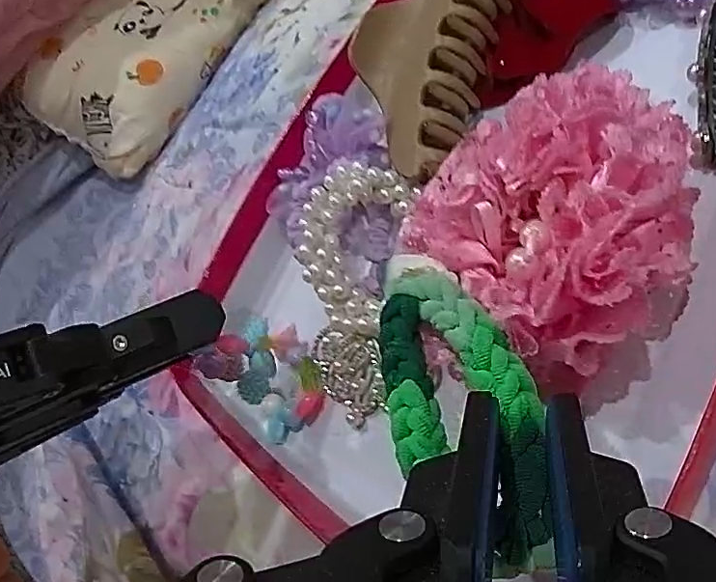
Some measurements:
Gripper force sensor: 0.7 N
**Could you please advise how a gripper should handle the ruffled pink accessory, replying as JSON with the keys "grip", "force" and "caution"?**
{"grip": "pinch a gathered section of the fabric", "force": "gentle", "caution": "avoid pulling on the ruffles or the pearly beads"}

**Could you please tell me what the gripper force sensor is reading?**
The gripper force sensor reads 0.7 N.

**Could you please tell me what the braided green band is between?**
The black gripper's jaws

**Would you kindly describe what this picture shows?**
A black gripper is at a braided green band above a red-rimmed white tray of hair accessories, including a ruffled pink piece, a tan claw clip and a string of pearly beads, all on a floral cloth.

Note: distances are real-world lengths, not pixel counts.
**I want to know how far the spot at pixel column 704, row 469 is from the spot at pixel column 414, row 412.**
about 6.7 cm

